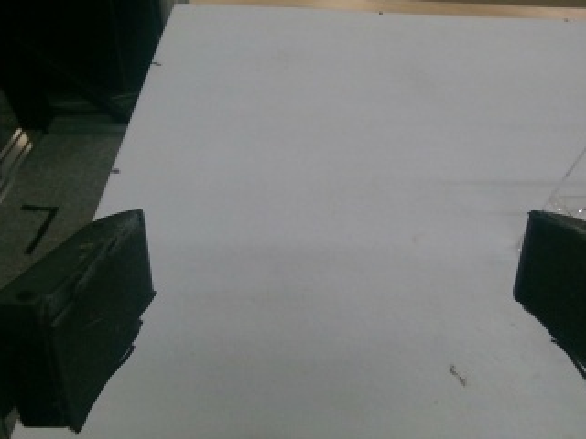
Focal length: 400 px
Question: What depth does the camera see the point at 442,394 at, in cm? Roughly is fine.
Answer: 14

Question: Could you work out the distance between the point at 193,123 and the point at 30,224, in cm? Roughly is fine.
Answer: 106

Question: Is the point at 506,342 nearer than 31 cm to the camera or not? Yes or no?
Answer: yes

